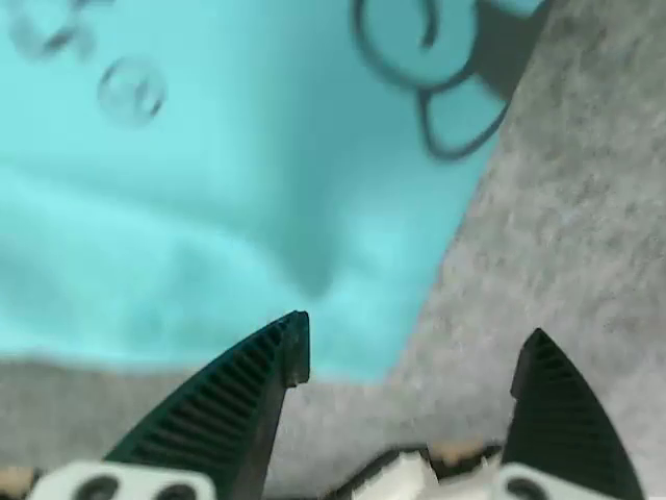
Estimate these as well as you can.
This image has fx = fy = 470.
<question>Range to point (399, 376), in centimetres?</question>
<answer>19.9</answer>
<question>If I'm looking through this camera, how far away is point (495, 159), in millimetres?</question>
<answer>137</answer>
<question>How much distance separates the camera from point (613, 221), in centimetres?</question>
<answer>15.6</answer>
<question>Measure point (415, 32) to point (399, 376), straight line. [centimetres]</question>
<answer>13.6</answer>
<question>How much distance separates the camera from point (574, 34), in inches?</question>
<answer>4.6</answer>
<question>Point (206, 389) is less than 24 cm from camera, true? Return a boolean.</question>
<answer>True</answer>
